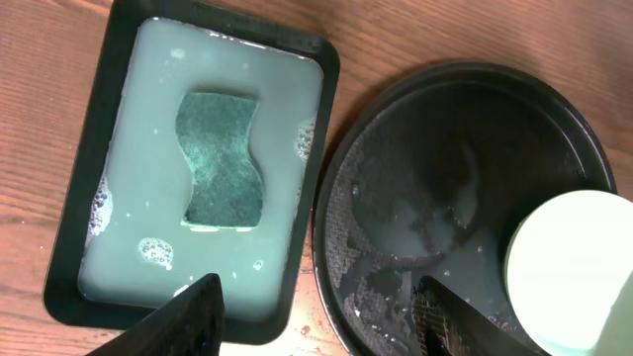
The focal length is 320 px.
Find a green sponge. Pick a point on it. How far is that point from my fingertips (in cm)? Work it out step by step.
Where the fingertips would meet: pixel (315, 292), depth ≈ 9.5 cm
Green sponge: pixel (214, 118), depth ≈ 28.3 cm
Forward = object depth - fingertip depth = 28.3 - 9.5 = 18.8 cm
Right of the fingertips ≈ -9.1 cm
Down from the fingertips ≈ -8.7 cm
Total distance = √(forward² + right² + down²) = √(18.8² + (-9.1)² + (-8.7)²) = 22.6 cm
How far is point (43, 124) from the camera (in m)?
0.270
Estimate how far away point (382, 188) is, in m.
0.328
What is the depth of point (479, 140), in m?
0.352
